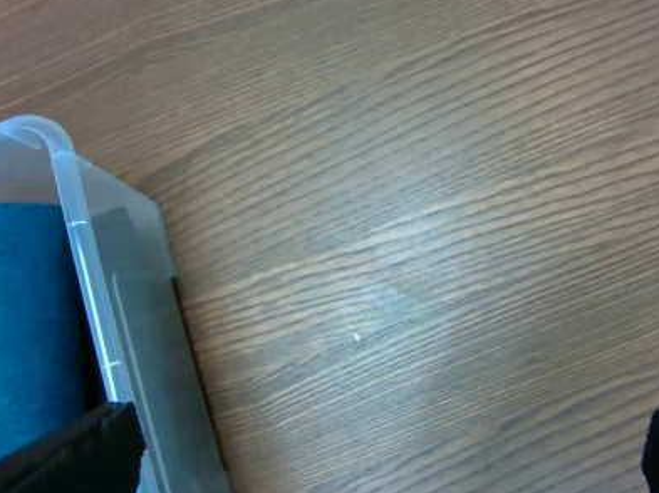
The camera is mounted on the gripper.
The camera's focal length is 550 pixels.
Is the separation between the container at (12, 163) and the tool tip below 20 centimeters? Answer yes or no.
No
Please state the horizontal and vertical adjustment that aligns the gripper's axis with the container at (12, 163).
Left: 25.0 centimeters; down: 3.3 centimeters
